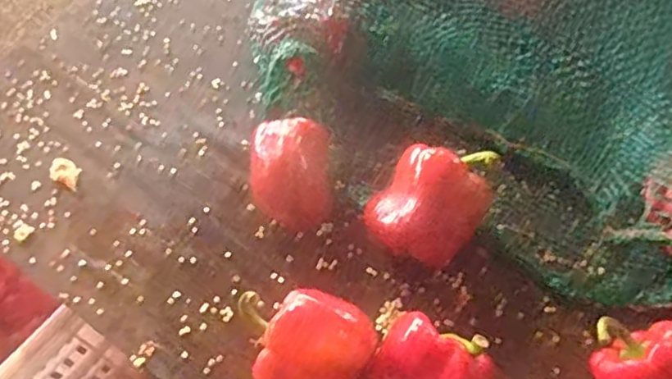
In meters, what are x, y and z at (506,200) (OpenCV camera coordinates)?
(0.146, 0.009, 0.552)

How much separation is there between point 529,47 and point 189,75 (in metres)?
0.320

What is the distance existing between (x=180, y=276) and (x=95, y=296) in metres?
0.068

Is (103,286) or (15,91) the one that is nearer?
(103,286)

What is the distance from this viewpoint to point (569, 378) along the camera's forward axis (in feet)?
1.587

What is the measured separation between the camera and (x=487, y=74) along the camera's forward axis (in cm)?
58.0

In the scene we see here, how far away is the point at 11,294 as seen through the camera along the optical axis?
0.810m

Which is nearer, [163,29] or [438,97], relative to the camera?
[438,97]

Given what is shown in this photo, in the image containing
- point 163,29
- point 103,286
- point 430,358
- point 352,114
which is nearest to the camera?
point 430,358

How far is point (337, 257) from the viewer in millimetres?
530

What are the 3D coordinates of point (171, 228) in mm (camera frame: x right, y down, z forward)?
(-138, 33, 541)

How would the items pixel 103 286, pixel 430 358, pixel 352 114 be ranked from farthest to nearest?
pixel 352 114
pixel 103 286
pixel 430 358

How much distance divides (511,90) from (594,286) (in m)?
0.184

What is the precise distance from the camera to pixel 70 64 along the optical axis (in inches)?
24.78

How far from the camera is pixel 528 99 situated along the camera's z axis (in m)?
0.572

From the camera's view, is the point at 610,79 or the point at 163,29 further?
the point at 163,29

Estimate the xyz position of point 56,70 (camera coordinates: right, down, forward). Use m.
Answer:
(-0.270, -0.115, 0.625)

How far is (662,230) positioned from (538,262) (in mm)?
94

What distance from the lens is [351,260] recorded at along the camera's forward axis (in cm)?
52.8

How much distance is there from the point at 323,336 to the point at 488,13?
345 millimetres

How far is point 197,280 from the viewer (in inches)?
20.46

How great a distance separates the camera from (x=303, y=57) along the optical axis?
556mm

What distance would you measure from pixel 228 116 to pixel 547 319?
12.94 inches
